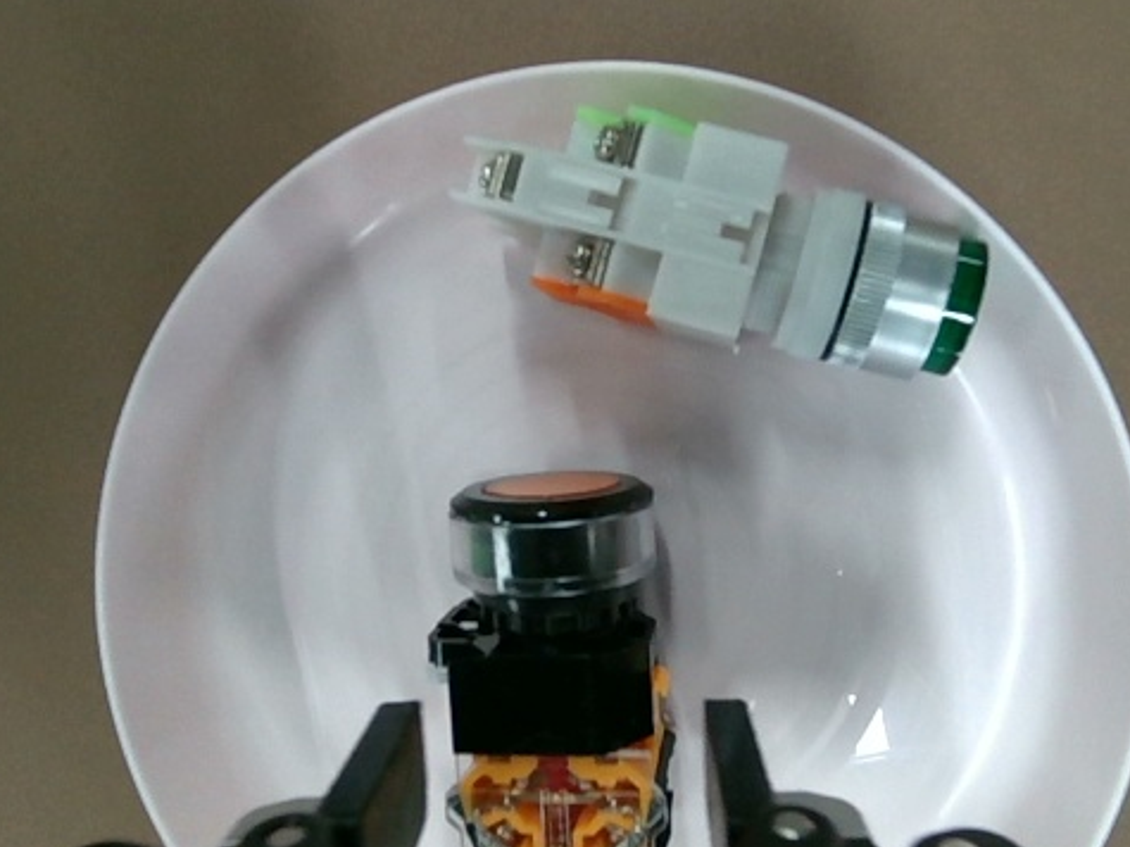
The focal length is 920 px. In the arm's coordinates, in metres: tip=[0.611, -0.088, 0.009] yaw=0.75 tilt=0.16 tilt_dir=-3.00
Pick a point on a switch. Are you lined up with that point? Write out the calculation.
Switch: pixel (550, 622)
Where the gripper would land: (561, 745)
Offset right in the image ≈ 0.002 m
Offset up in the image ≈ 0.027 m
Image right, in the arm's axes = (cos(yaw), sin(yaw)) = (cos(0.75), sin(0.75)) = (0.732, 0.682)
Image up, in the arm's axes = (-sin(yaw), cos(yaw)) = (-0.682, 0.732)
Move = offset right * image right + offset up * image up = 0.002 * (0.732, 0.682) + 0.027 * (-0.682, 0.732) = (-0.017, 0.021) m
Goal = tip + move = (0.611, -0.088) + (-0.017, 0.021) = (0.594, -0.067) m
Length of the move = sqrt((-0.017)^2 + 0.021^2) = 0.027 m
Lined up (within 0.02 m)? 0.027 >= 0.02, so no
